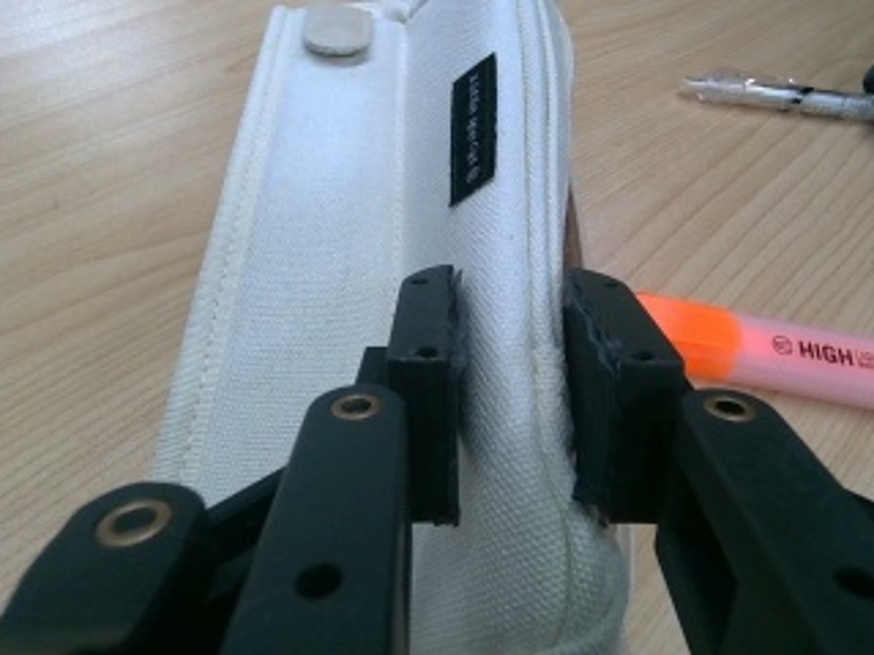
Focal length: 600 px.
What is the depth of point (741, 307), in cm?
21.8
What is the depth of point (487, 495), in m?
0.096
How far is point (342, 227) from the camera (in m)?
0.189
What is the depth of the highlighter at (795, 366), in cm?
21.2
